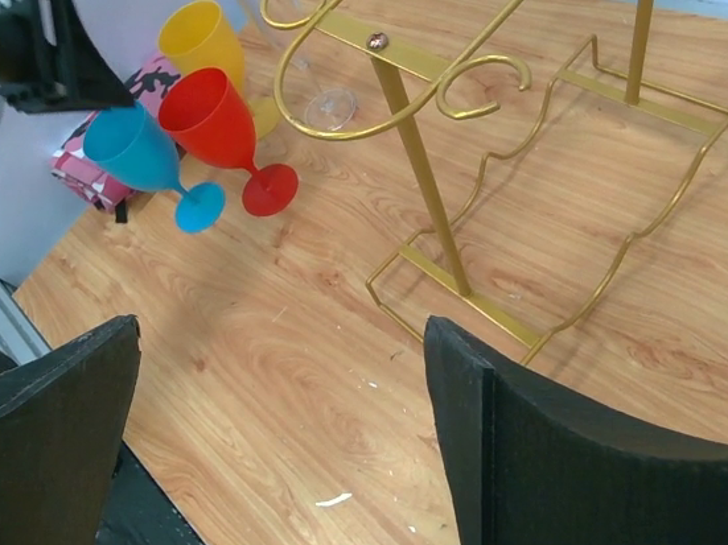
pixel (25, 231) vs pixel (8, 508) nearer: pixel (8, 508)
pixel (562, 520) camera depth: 7.5 cm
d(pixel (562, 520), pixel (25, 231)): 89.2 cm
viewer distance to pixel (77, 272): 72.8 cm
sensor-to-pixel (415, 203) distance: 60.5 cm
